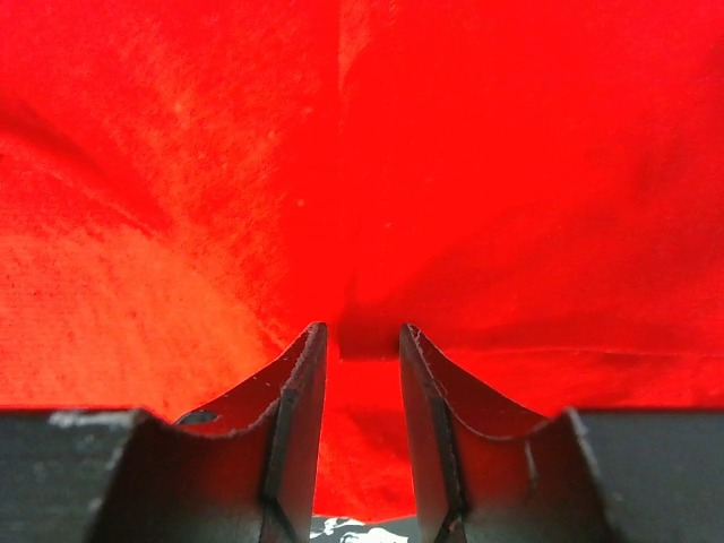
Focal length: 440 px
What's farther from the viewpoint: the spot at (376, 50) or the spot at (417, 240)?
The spot at (417, 240).
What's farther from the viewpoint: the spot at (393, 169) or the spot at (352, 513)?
The spot at (352, 513).
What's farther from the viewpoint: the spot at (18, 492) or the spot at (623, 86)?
The spot at (623, 86).
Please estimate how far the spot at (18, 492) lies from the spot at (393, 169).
About 12.1 centimeters.
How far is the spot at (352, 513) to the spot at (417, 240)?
About 12.8 centimeters.
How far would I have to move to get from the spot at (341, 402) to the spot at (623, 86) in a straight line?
About 14.1 centimeters.
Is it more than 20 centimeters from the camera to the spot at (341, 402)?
No.
